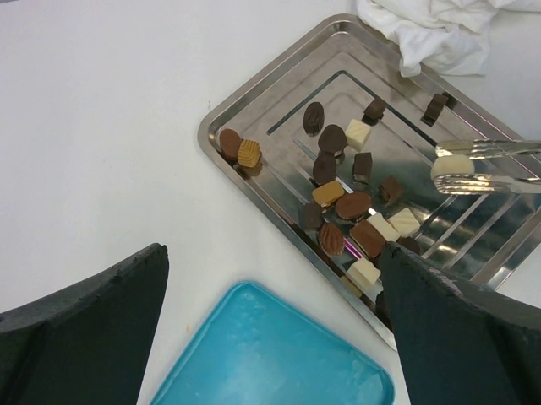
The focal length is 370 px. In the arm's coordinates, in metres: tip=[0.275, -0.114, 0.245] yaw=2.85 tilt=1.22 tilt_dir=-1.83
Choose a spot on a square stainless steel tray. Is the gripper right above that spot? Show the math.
Square stainless steel tray: pixel (482, 231)
Spot straight below the gripper: (298, 298)
Error right in the image ≈ 0.190 m
Error up in the image ≈ 0.063 m
Image right, in the arm's axes = (cos(yaw), sin(yaw)) = (cos(2.85), sin(2.85)) = (-0.958, 0.287)
Image up, in the arm's axes = (-sin(yaw), cos(yaw)) = (-0.287, -0.958)
Move = error right × image right + error up × image up = 0.190 × (-0.958, 0.287) + 0.063 × (-0.287, -0.958) = (-0.200, -0.006) m
New position = tip + move = (0.275, -0.114) + (-0.200, -0.006) = (0.075, -0.120) m
Distance to move = √((-0.200)² + (-0.006)²) = 0.200 m
Lined up (within 0.02 m)? 0.200 ≥ 0.02, so no
